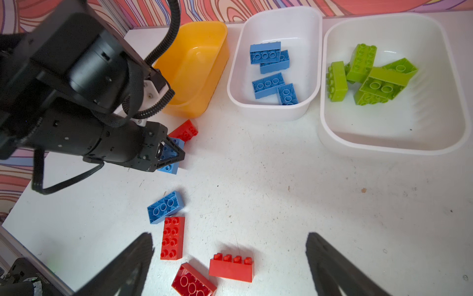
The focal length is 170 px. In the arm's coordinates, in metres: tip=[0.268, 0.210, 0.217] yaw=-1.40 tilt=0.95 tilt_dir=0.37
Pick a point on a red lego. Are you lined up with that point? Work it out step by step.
Red lego: at (239, 270)
Where the gripper would land if lowered straight down: (259, 236)
Offset right in the picture ≈ -0.030 m
Offset up in the picture ≈ -0.040 m
Picture right, in the arm's axes = (cos(yaw), sin(yaw)) = (cos(-1.40), sin(-1.40)) = (0.170, -0.985)
Picture up, in the arm's axes = (-sin(yaw), cos(yaw)) = (0.985, 0.170)
Move = offset right * picture right + offset up * picture up = -0.030 * (0.170, -0.985) + (-0.040) * (0.985, 0.170) = (-0.044, 0.023) m
New position = tip + move = (0.268, 0.210) + (-0.044, 0.023) = (0.224, 0.233) m
Length of the move = sqrt((-0.044)^2 + 0.023^2) = 0.050 m
Lined up (within 0.02 m)? 0.050 >= 0.02, so no
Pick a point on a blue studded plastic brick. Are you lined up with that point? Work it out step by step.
Blue studded plastic brick: at (265, 86)
Where the gripper would land if lowered straight down: (259, 236)
Offset right in the picture ≈ 0.039 m
Offset up in the picture ≈ 0.271 m
Picture right, in the arm's axes = (cos(yaw), sin(yaw)) = (cos(-1.40), sin(-1.40)) = (0.170, -0.985)
Picture up, in the arm's axes = (-sin(yaw), cos(yaw)) = (0.985, 0.170)
Move = offset right * picture right + offset up * picture up = 0.039 * (0.170, -0.985) + 0.271 * (0.985, 0.170) = (0.274, 0.008) m
New position = tip + move = (0.268, 0.210) + (0.274, 0.008) = (0.542, 0.218) m
Length of the move = sqrt(0.274^2 + 0.008^2) = 0.274 m
Lined up (within 0.02 m)? 0.274 >= 0.02, so no
